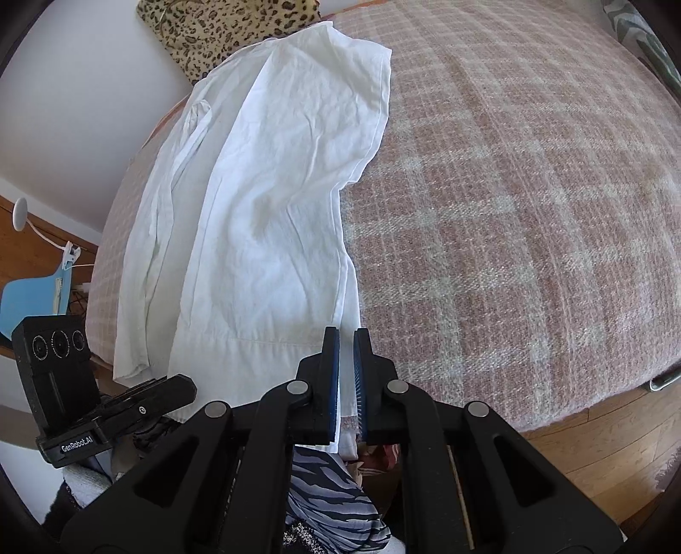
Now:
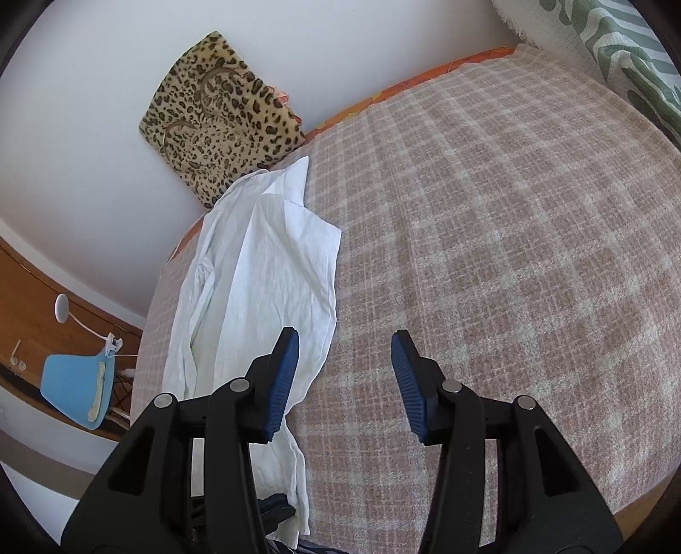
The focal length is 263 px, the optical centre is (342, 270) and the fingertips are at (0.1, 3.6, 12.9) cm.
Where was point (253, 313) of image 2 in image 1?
[270, 126]
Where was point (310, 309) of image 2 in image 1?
[355, 107]
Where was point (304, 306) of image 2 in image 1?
[346, 105]
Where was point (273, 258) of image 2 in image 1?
[302, 74]
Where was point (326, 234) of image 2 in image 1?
[377, 47]
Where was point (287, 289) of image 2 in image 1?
[321, 97]
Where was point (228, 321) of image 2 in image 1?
[232, 142]
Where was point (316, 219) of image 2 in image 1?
[364, 39]
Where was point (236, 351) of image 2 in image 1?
[239, 171]
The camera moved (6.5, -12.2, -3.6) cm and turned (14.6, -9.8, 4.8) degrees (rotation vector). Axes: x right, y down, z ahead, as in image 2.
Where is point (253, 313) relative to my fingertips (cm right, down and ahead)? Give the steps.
In image 1: (270, 126)
Lens distortion: too large to triangulate
Depth by eye ~ 29.0 cm
Right of the camera ~ -10.3 cm
Down from the camera ~ 5.0 cm
From the fingertips = (right, down, depth) - fingertips = (-10.3, 5.0, 29.0) - (0.1, 3.6, 12.9) = (-10.4, 1.4, 16.1) cm
Between the fingers? no
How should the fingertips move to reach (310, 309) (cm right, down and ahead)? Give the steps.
In image 1: (355, 107)
Lens distortion: too large to triangulate
Depth by eye ~ 24.4 cm
Right of the camera = (x - centre x) * depth / focal length = (310 - 342) * 24.4 / 263 = -3.0 cm
Down from the camera = (y - centre y) * depth / focal length = (309 - 270) * 24.4 / 263 = 3.6 cm
From the fingertips = (right, down, depth) - fingertips = (-3.0, 3.6, 24.4) - (0.1, 3.6, 12.9) = (-3.1, 0.0, 11.5) cm
Between the fingers? no
